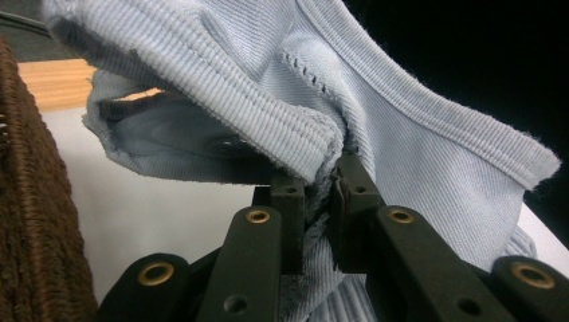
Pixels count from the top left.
### Compute the depth of pixel column 538, row 238 in camera coordinates. [centimeters] Answer in JSON.
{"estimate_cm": 42.8}

### Which has the larger depth value, pixel column 201, row 254 or pixel column 252, row 138? Answer in JSON.
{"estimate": "pixel column 201, row 254"}

### What's the distance from my viewpoint to pixel column 279, row 141? [centimeters] Answer in JSON.
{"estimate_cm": 8.8}

### Would you say pixel column 70, row 189 or pixel column 59, row 114 is farther from the camera? Answer in JSON.
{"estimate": "pixel column 59, row 114"}

### What's the camera depth reading for pixel column 65, row 145? [centimeters] Answer in JSON.
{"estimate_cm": 27.6}

